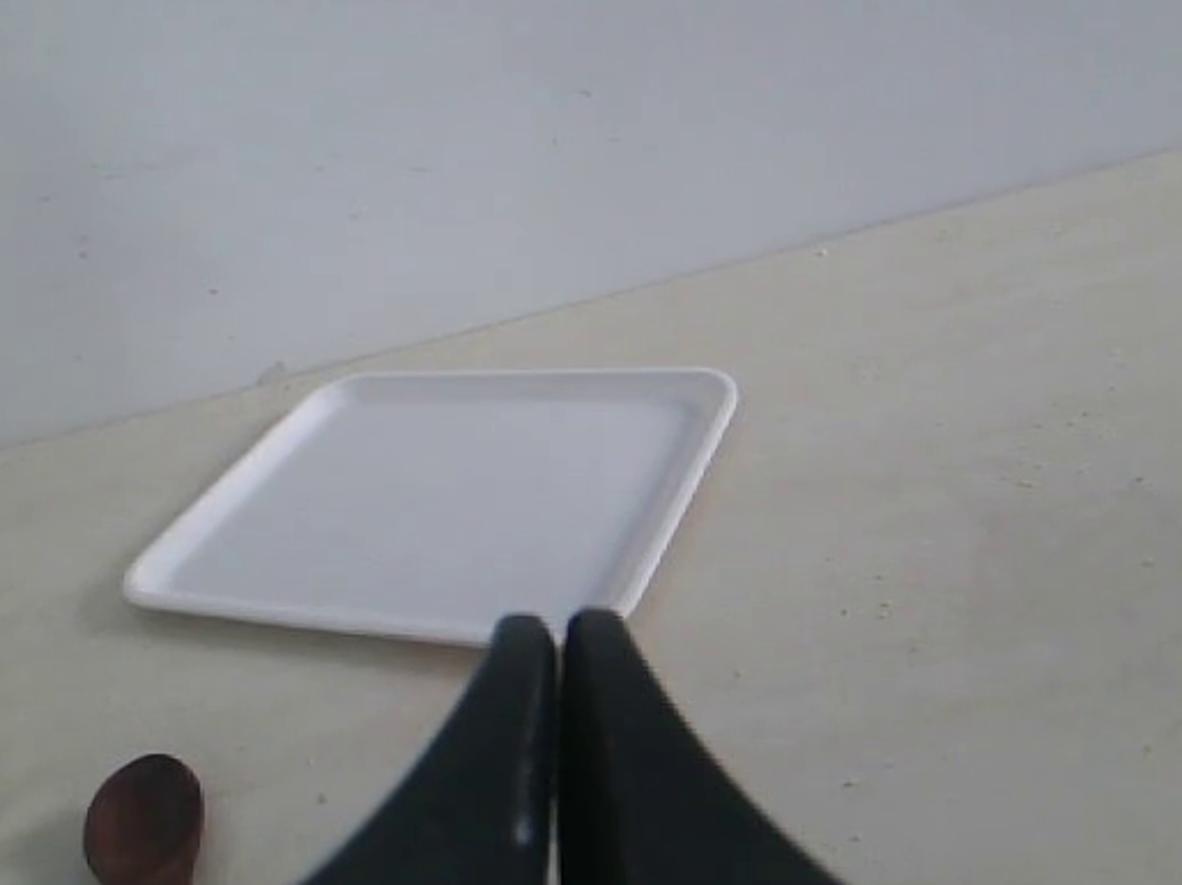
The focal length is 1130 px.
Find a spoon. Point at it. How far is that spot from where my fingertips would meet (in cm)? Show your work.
Where the fingertips would meet: pixel (558, 692), depth ≈ 12.0 cm
Spoon: pixel (146, 812), depth ≈ 39.2 cm
Forward = object depth − fingertip depth = 39.2 − 12.0 = 27.2 cm
Right of the fingertips ≈ -14.3 cm
Down from the fingertips ≈ 11.3 cm
Distance = √(forward² + right² + down²) = √(27.2² + (-14.3)² + 11.3²) = 32.7 cm
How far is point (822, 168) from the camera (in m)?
0.659
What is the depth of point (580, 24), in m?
0.612
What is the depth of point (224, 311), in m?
0.692
